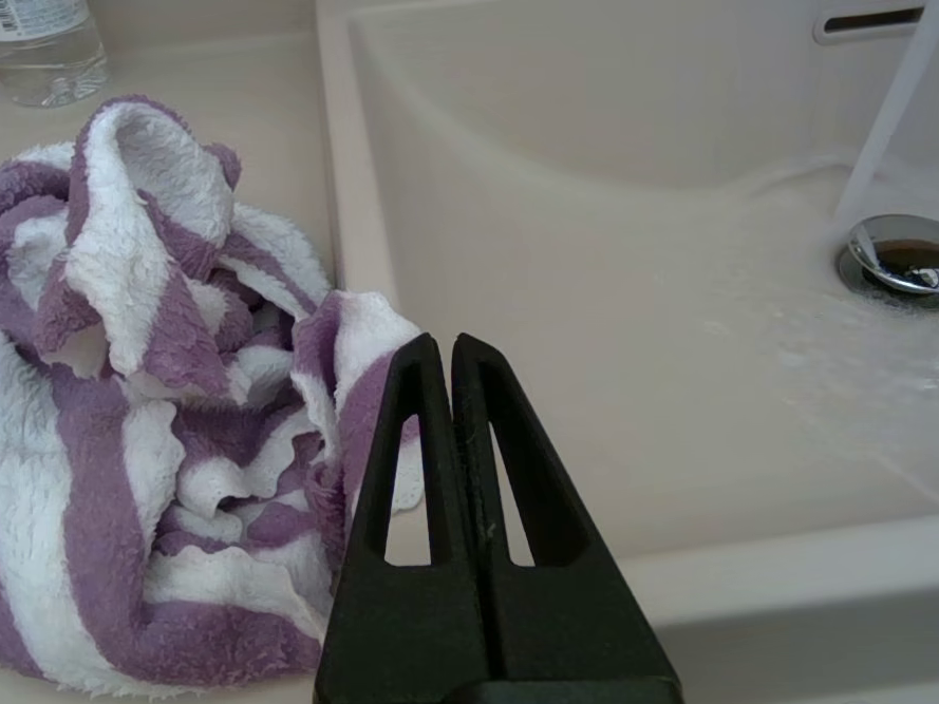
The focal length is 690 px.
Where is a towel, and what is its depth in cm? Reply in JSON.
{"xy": [108, 421], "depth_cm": 19.7}
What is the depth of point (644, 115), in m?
0.388
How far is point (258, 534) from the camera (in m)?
0.184
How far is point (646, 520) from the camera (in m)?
0.260
